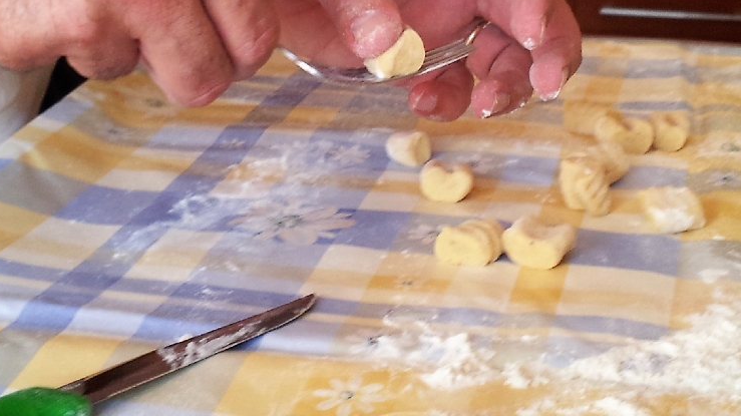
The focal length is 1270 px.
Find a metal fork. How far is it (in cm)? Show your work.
Location: (368, 77)
Edges: (302, 69), (474, 49)
Size in the image = sqrt((474 - 302)^2 + (69 - 49)^2) = 173 px
True size: about 8.9 cm
Depth = focal length * true size / size in the image = 1270 * 8.9 / 173 = 65.3 cm
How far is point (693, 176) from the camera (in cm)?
69.7
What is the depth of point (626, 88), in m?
0.808
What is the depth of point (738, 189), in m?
0.679
